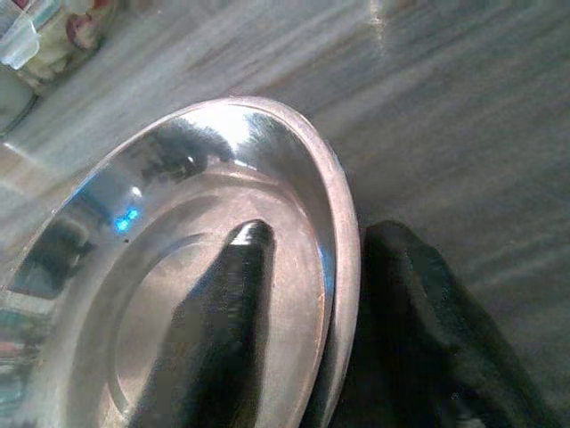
(1) Range to the spot at pixel (307, 149)? Answer in cm. Just the number.
Solution: 10.7
(2) Guess how far the spot at pixel (110, 219) is from the lens. Answer in cm. Just the number.
Solution: 18.5
(3) If you measured from the camera, how much farther would the spot at pixel (114, 226) be than the spot at pixel (548, 161)? Answer in cm. Just the number.
Solution: 9.8
(4) Quick one: depth of the spot at pixel (469, 28)? Answer in cm. Just the number.
Solution: 12.3
